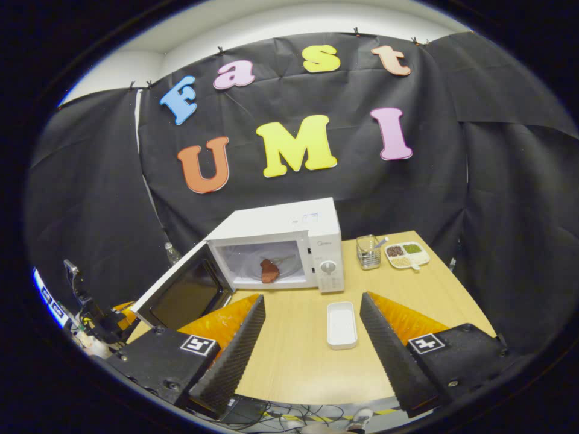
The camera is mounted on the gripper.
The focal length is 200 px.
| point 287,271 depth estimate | 65.8cm. |
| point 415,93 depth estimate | 64.7cm. |
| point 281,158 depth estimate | 92.8cm. |
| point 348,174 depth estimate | 88.8cm. |
